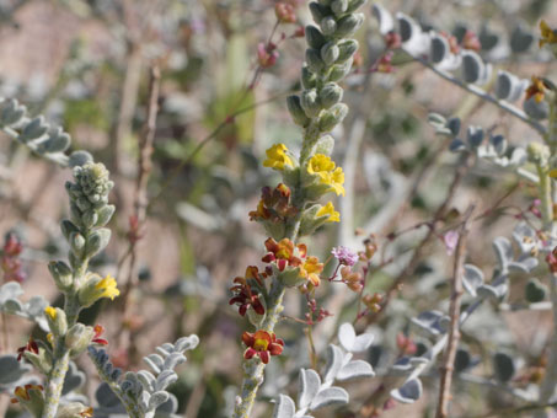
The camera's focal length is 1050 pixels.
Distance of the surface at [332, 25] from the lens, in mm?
244 millimeters
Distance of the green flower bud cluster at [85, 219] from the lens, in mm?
239 millimeters
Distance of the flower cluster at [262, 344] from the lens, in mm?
237 millimeters
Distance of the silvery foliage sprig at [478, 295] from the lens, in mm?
301 millimeters
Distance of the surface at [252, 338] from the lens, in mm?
237 millimeters
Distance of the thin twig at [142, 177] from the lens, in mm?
343 millimeters
